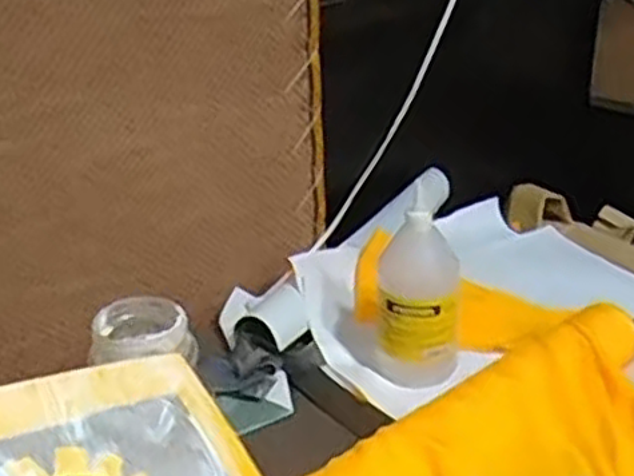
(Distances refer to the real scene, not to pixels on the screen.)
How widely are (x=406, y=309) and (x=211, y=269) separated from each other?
23.8 cm

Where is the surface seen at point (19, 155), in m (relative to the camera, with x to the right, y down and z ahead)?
(-0.270, -0.074, 0.771)

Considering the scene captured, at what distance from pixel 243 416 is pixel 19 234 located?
0.882ft

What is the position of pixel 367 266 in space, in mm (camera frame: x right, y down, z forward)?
(58, 33, 980)

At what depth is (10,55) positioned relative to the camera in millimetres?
735

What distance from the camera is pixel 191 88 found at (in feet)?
2.80

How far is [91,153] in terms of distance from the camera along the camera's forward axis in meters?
0.81

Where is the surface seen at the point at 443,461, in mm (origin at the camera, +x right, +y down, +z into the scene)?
(97, 171, 660)

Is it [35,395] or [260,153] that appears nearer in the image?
[35,395]

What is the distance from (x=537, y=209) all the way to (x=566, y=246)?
304mm

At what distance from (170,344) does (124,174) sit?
0.898ft

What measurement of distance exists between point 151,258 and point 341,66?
61.7 centimetres

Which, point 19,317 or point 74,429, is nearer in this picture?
point 74,429

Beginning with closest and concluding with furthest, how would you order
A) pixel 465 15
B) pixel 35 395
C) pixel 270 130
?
pixel 35 395, pixel 270 130, pixel 465 15

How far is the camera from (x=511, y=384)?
730mm

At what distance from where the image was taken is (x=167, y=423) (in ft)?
1.00

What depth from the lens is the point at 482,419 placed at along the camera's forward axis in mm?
686

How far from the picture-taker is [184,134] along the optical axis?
86.5 cm

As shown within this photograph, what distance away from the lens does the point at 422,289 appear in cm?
79.7

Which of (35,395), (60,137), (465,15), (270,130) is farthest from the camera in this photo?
(465,15)

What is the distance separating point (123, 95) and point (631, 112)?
0.90 metres

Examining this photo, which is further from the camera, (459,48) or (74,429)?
(459,48)

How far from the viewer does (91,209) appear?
82.5cm
